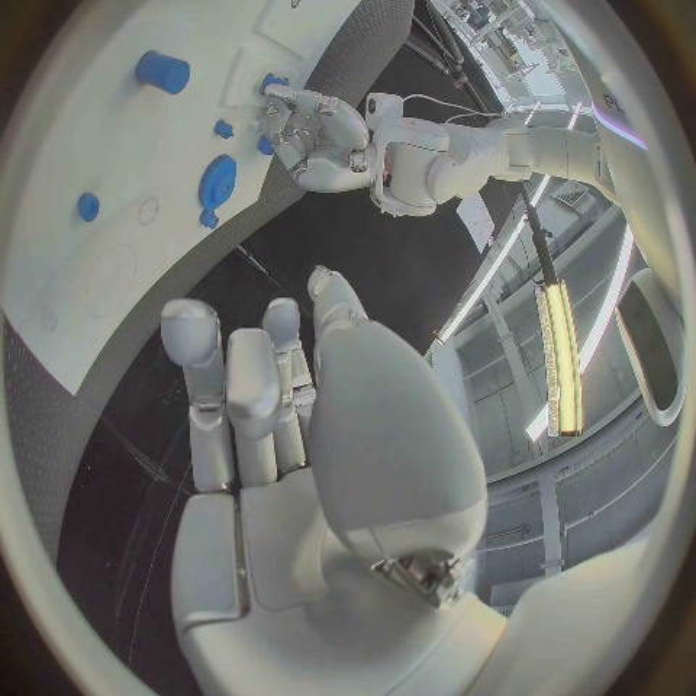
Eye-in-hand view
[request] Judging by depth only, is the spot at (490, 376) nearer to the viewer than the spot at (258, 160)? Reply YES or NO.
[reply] NO
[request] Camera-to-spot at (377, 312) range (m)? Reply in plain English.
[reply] It's roughly 1.17 m from the lens.
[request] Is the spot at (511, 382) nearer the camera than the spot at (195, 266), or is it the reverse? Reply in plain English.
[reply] The spot at (195, 266), it seems.
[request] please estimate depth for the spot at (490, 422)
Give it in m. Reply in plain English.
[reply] I'd say 2.41 m.
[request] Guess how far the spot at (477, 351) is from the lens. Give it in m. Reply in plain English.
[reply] 2.73 m or so.
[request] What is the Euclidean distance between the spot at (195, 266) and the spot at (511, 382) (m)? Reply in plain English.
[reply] Just about 3.51 m.
